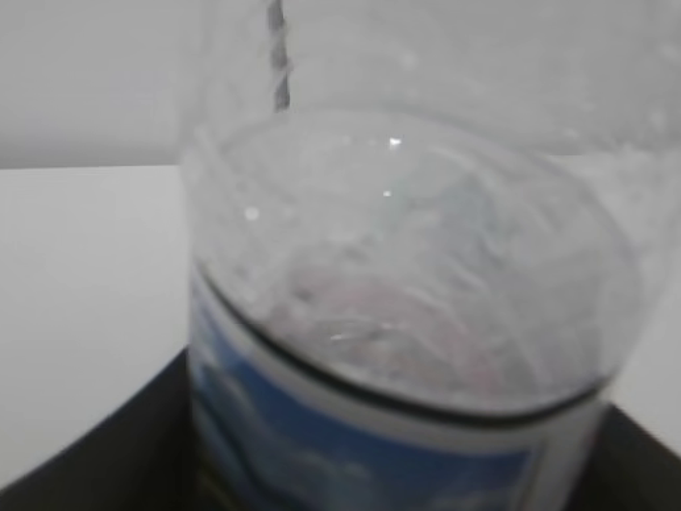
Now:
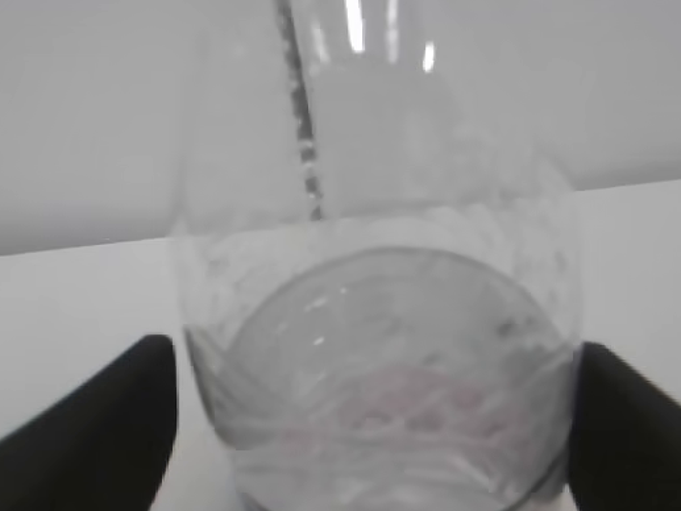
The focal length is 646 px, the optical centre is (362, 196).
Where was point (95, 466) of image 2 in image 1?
on the gripper
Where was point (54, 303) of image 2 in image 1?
out of view
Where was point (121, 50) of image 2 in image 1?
out of view
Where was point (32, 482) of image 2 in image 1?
on the gripper
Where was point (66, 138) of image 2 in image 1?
[7, 42]
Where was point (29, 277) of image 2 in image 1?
out of view
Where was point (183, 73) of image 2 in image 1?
out of view
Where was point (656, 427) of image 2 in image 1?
on the gripper
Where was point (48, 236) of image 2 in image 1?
out of view
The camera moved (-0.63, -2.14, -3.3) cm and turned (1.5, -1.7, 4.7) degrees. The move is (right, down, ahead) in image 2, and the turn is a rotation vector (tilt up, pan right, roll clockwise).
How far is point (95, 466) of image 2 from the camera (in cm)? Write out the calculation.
In image 1: it moves with the camera, so can't triangulate
Depth ≈ 8.7 cm
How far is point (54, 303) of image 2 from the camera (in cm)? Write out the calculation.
In image 1: out of view, so can't triangulate
Depth ≈ 33.9 cm
